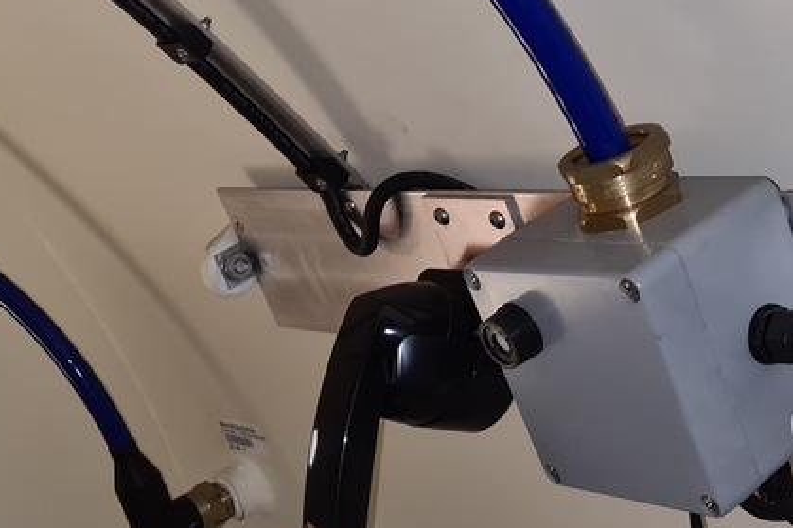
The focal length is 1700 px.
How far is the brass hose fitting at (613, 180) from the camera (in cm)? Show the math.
Edge pixels: (572, 198), (673, 161)
Actual size: about 4.8 cm
Size in pixels = sqrt((673 - 572)^2 + (198 - 161)^2) = 108 px
Depth = focal length * actual size / size in pixels = 1700 * 4.8 / 108 = 75.6 cm
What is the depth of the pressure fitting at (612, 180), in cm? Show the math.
Edge pixels: (571, 198), (673, 161)
Actual size: about 4.8 cm
Size in pixels = sqrt((673 - 571)^2 + (198 - 161)^2) = 109 px
Depth = focal length * actual size / size in pixels = 1700 * 4.8 / 109 = 74.9 cm
